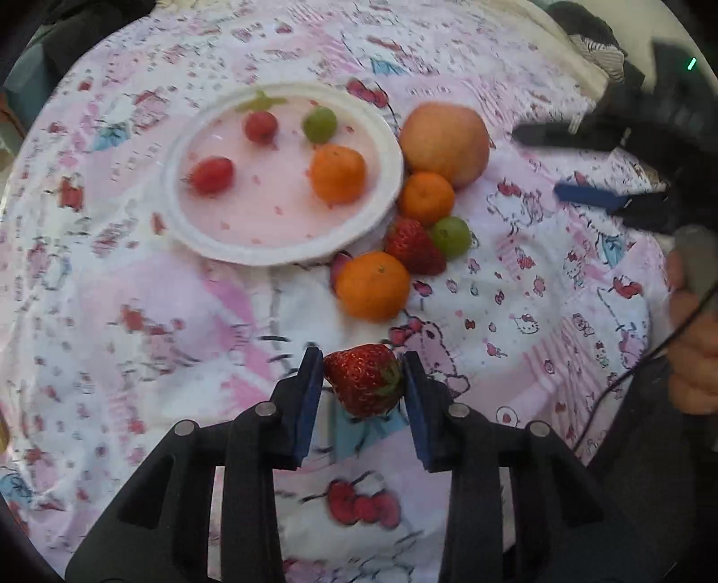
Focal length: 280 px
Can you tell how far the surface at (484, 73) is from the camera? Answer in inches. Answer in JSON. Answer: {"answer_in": 11.5}
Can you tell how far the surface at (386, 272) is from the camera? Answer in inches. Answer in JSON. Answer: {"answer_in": 6.1}
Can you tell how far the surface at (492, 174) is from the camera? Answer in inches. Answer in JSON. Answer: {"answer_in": 9.1}
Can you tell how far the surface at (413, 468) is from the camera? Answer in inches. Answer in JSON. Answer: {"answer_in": 5.4}
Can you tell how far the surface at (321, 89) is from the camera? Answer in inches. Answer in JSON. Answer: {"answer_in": 8.5}
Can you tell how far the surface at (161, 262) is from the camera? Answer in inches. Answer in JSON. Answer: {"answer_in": 6.0}
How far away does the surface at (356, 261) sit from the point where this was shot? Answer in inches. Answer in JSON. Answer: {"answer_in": 6.4}
